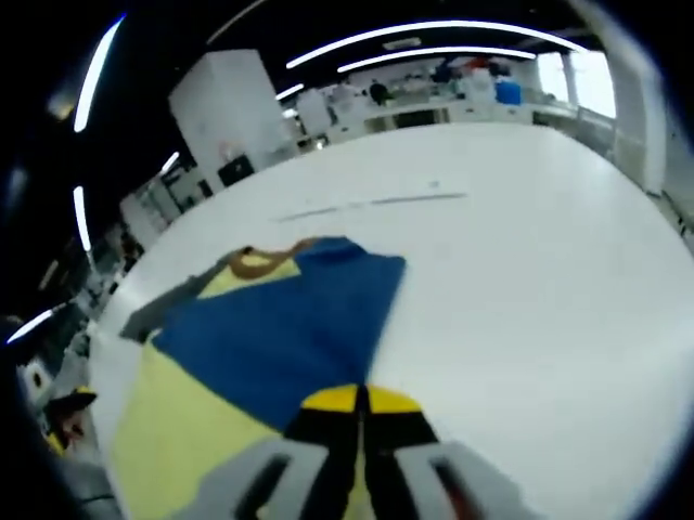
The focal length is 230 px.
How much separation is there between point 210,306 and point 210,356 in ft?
0.27

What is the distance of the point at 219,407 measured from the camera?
131 millimetres

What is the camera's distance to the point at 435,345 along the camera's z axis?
0.13m

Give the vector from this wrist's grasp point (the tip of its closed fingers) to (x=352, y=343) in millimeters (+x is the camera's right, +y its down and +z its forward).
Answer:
(-14, -14, 13)

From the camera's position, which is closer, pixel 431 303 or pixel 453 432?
pixel 453 432

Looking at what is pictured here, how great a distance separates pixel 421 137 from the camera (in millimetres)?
519

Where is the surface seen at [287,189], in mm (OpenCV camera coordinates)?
(-164, -212, 490)

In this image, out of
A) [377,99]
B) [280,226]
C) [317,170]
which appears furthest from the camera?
[377,99]

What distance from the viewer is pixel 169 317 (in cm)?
24.5

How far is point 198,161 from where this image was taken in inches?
85.91

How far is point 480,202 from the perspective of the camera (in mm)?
222

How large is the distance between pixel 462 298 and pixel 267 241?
0.896ft

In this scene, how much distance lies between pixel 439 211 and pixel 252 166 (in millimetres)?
2635

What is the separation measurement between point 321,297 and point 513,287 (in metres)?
0.15

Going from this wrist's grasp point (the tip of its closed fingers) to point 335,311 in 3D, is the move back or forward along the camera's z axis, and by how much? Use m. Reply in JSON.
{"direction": "forward", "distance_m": 0.035}

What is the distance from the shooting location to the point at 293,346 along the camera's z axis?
0.15 metres

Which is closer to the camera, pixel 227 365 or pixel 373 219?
pixel 227 365

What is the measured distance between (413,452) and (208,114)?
3159mm

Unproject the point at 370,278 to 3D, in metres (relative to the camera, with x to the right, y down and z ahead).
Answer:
(0.010, 0.000, 0.178)

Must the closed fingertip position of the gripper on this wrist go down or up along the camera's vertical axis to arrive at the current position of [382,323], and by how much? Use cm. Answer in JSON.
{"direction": "up", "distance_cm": 2.6}

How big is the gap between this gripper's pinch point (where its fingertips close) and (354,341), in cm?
2.4

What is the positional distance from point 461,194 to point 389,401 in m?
0.25

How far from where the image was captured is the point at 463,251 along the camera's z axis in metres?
0.18

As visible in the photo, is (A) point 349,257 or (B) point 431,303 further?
(A) point 349,257

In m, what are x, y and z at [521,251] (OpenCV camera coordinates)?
(0.139, -0.023, 0.156)

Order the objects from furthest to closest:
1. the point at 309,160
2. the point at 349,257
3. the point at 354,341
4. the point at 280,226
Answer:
1. the point at 309,160
2. the point at 280,226
3. the point at 349,257
4. the point at 354,341

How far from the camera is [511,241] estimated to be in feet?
0.55
